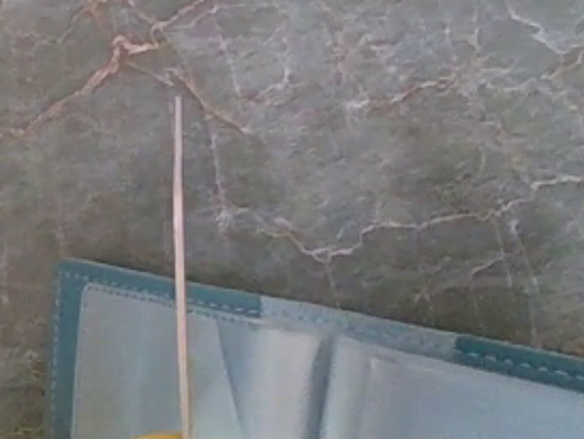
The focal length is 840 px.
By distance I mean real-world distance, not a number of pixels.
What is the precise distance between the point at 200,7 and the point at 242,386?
0.09 metres

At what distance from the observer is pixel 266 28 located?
0.616 feet

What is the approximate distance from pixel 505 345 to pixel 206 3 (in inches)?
3.98

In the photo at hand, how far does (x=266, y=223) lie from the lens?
0.19 meters

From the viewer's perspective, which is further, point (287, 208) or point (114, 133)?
point (114, 133)

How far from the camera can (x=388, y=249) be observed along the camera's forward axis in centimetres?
17.4

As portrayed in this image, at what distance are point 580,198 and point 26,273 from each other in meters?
0.14

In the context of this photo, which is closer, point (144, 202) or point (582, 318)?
point (582, 318)

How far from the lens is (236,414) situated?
185mm

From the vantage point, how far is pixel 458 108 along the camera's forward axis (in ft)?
0.55

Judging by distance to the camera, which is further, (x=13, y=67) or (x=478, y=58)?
(x=13, y=67)

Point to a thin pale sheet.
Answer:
[182, 262]

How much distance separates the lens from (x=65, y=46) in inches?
8.49

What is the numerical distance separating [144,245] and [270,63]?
0.05m

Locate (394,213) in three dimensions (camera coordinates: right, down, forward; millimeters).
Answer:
(20, -2, 173)

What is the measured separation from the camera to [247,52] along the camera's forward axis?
190mm

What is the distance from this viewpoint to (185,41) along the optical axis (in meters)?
0.20

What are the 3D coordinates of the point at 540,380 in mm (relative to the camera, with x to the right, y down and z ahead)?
(44, 29, 159)
